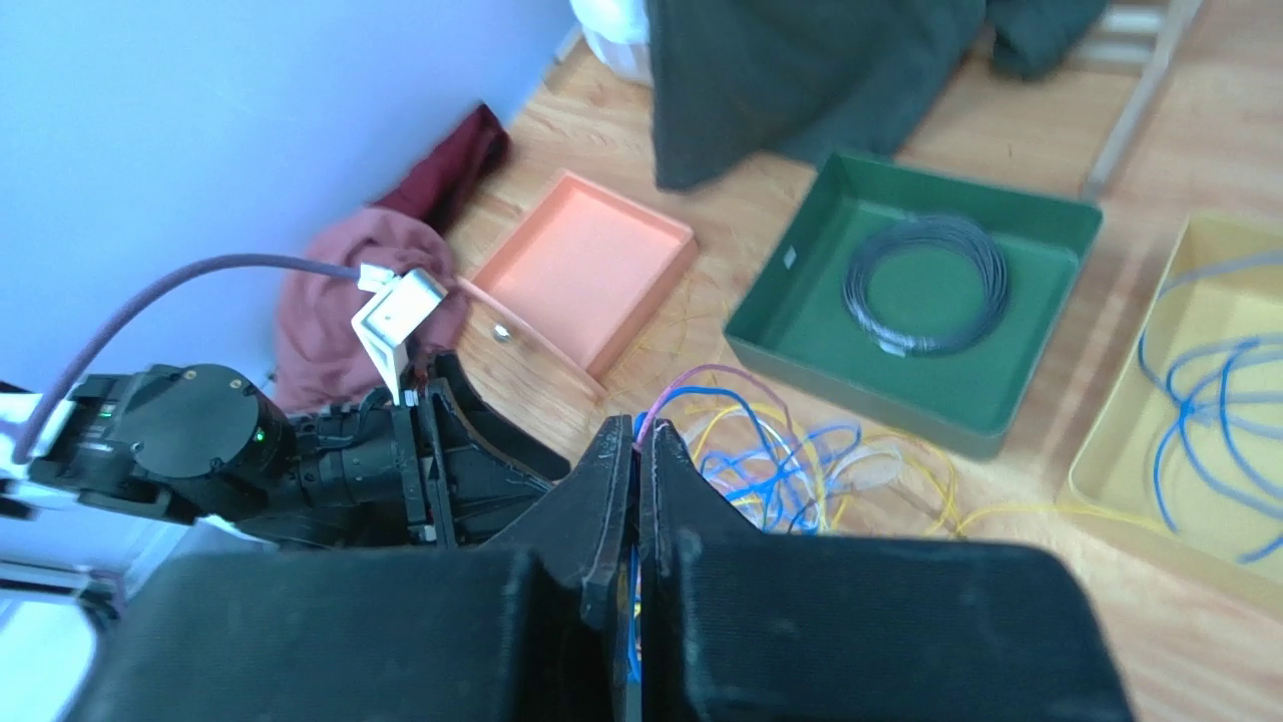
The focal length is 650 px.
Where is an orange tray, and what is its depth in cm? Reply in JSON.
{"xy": [576, 279], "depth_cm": 64.4}
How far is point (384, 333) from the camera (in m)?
0.351
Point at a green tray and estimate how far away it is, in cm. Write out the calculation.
Location: (946, 397)
Endpoints: (786, 231), (1047, 339)
Apparent span = sqrt((1047 - 786)**2 + (339 - 231)**2) = 282 px
Physical span ~ 20.1 cm
Distance = focal length * physical span / apparent span = 650 * 20.1 / 282 = 46.3 cm
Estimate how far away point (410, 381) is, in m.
0.372
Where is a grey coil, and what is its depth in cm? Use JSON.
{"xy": [950, 234], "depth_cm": 50.6}
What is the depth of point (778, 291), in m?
0.526
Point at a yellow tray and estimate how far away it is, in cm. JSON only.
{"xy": [1227, 307], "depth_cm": 41.9}
